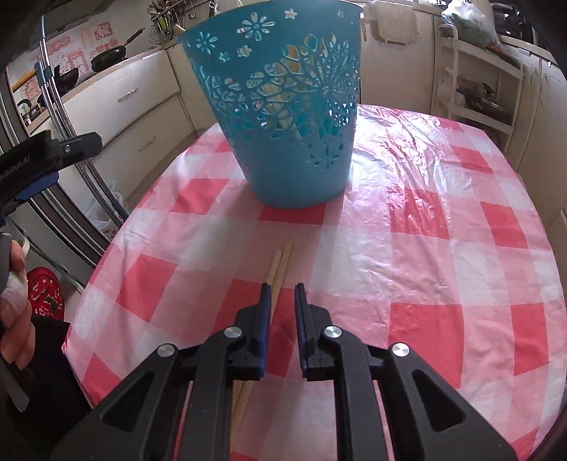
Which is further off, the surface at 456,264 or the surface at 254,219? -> The surface at 254,219 is further away.
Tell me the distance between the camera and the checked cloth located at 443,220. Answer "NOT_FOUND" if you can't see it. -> That's 15.0 centimeters.
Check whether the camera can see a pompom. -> no
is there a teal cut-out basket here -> yes
